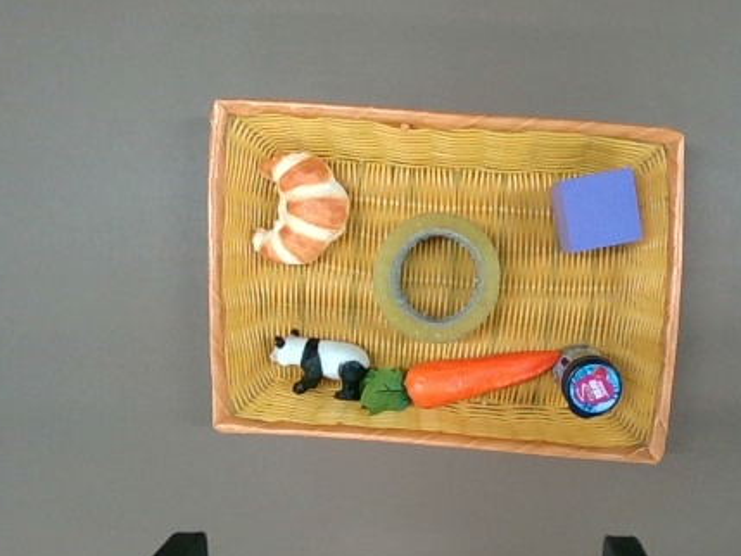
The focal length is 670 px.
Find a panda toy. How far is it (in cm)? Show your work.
Location: (325, 360)
Opposite edges: (270, 355), (364, 378)
Span in the image = √((364 − 270)² + (378 − 355)²) = 97 px
Physical span ≈ 8.9 cm
Depth = focal length × physical span ÷ span in the image = 670 × 8.9 ÷ 97 = 61.5 cm
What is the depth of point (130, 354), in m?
0.643
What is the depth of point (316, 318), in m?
0.637
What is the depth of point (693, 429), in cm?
64.0
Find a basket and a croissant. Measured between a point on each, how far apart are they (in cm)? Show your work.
Basket: pixel (486, 170), depth ≈ 61.6 cm
Croissant: pixel (313, 211), depth ≈ 57.7 cm
Difference in the image plane ≈ 15.8 cm
Depth difference = 61.6 − 57.7 = 3.9 cm
Straight-line distance = √(difference in the image plane² + depth difference²) = √(15.8² + 3.9²) = 16.3 cm
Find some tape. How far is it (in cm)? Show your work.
Location: (436, 225)
Opposite edges: (373, 278), (500, 278)
Span in the image = 500 − 373 = 127 px
Physical span ≈ 11.2 cm
Depth = focal length × physical span ÷ span in the image = 670 × 11.2 ÷ 127 = 59.1 cm
